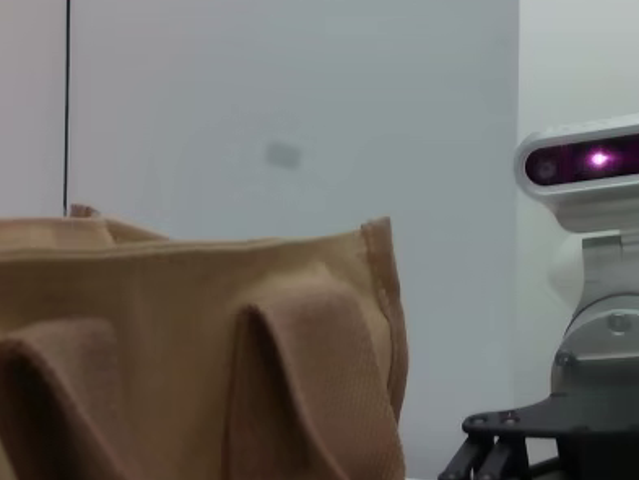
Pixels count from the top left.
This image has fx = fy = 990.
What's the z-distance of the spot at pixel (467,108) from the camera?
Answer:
86.7 cm.
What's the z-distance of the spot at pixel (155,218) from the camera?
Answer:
90.9 cm.
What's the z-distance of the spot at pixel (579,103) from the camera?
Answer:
172.1 cm.
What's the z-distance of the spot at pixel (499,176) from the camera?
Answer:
86.4 cm.
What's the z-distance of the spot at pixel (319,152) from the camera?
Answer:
88.4 cm.
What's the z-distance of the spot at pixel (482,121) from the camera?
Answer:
86.6 cm.
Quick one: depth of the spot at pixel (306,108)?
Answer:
88.5 cm.
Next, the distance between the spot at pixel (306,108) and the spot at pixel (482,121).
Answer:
15.6 cm.
